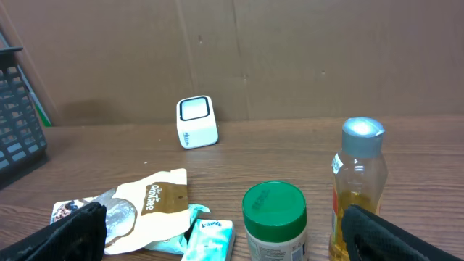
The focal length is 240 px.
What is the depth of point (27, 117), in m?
0.557
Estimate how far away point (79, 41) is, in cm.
72.1
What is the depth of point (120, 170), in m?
0.517
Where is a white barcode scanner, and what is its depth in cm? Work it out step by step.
Position in the image: (197, 127)
Edges: (177, 125), (214, 118)
Apparent size = √((214 - 177)² + (125 - 118)²) = 38 px
Real size ≈ 8.8 cm
Depth = focal length · real size / apparent size = 240 · 8.8 / 38 = 55.6 cm
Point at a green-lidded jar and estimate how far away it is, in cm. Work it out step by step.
Position in the image: (274, 201)
Edges: (244, 220), (307, 220)
Apparent size = 307 - 244 = 63 px
Real size ≈ 6.1 cm
Depth = focal length · real size / apparent size = 240 · 6.1 / 63 = 23.2 cm
